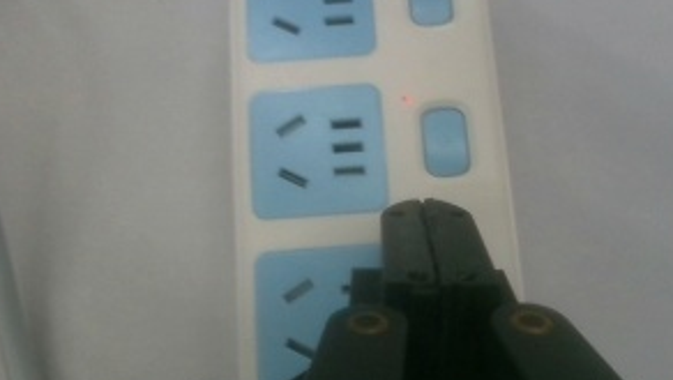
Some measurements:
Prompt: Measure the strip located at (363, 104) to pixel (471, 323), straight line. Measure in inches. Tell me briefly.
Response: 2.8 in or so.

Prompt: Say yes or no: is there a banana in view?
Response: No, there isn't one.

Prompt: Identify the one closer to the camera: pixel (466, 79) or pixel (471, 323). Answer in a sentence.
Response: Pixel (471, 323) sits closer.

Prompt: The blue switch located at (443, 141) — depth? Measure in inches. Answer in a sentence.
Response: It's roughly 5.0 in from the lens.

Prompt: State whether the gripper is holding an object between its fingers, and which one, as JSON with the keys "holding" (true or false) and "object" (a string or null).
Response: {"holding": false, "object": null}

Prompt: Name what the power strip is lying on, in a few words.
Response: A pale, plain surface

